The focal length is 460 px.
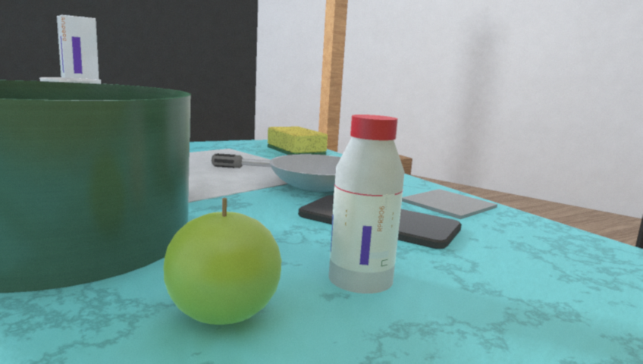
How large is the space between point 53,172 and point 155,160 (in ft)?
0.206

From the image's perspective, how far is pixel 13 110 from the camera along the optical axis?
0.252 metres

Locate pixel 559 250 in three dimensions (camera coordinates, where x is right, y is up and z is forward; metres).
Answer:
(0.209, -0.060, 0.406)

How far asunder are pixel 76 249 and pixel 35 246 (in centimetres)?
2.2

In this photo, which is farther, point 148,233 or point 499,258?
point 499,258

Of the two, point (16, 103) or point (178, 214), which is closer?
point (16, 103)

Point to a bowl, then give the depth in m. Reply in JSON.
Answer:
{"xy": [309, 167], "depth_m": 0.615}

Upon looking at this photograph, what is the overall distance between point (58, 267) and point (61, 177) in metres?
0.057

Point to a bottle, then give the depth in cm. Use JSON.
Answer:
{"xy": [367, 207], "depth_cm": 29.2}

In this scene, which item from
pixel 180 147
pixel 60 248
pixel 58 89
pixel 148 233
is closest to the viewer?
pixel 60 248

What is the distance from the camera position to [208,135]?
42.30 inches

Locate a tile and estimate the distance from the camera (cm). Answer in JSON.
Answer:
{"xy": [450, 203], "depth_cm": 52.0}

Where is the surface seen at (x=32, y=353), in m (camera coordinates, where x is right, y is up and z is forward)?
(-0.140, -0.083, 0.225)

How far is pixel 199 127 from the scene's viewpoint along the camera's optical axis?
1.058m

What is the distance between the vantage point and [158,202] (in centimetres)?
32.4

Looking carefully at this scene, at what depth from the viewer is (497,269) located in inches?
14.09

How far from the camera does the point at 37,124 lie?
0.258 metres

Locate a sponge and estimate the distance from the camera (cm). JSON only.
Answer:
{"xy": [296, 140], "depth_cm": 74.7}

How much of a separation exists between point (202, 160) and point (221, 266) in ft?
1.551

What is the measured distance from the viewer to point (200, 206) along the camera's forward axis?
18.41 inches

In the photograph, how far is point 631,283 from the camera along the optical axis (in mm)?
348
